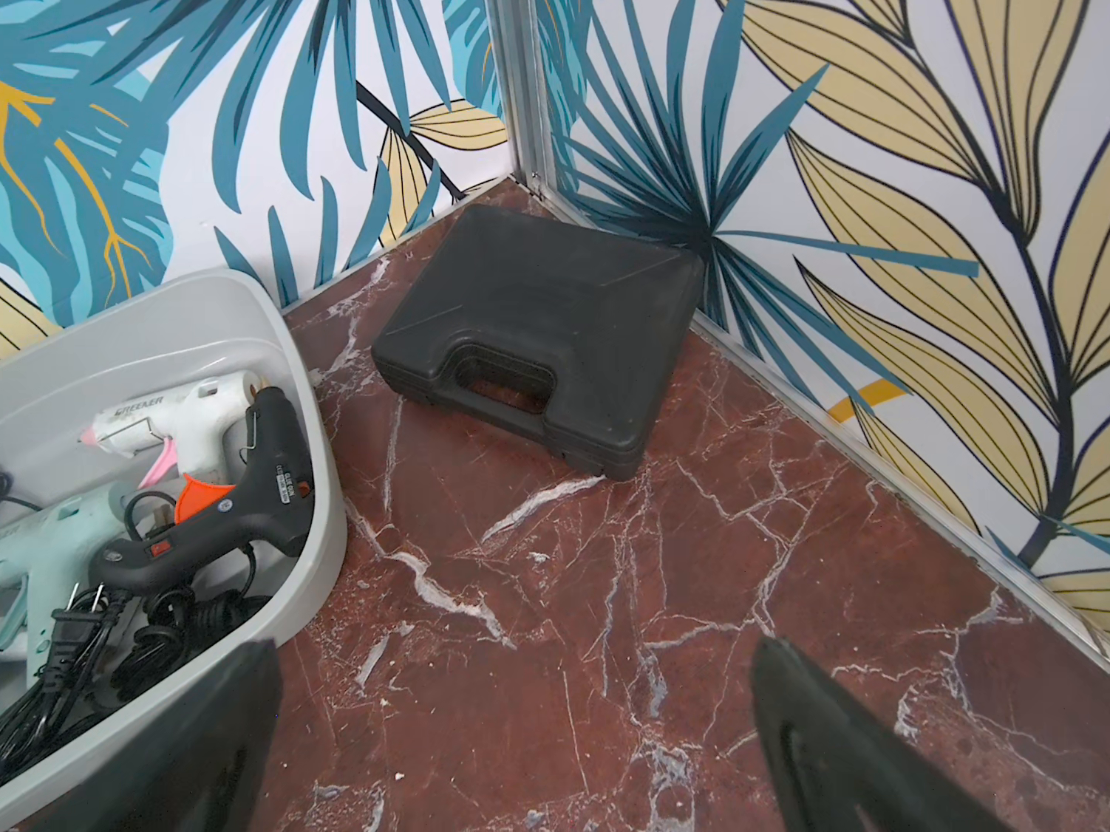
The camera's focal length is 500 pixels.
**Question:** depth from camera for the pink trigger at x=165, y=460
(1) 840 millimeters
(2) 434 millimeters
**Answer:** (2) 434 millimeters

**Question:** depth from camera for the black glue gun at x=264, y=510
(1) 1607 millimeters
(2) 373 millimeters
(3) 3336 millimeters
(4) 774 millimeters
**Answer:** (2) 373 millimeters

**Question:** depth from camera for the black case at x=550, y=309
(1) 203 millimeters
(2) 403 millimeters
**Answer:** (2) 403 millimeters

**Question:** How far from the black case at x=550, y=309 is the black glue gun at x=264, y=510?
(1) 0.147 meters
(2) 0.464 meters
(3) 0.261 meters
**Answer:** (3) 0.261 meters

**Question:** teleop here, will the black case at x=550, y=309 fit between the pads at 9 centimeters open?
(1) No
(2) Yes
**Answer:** (1) No

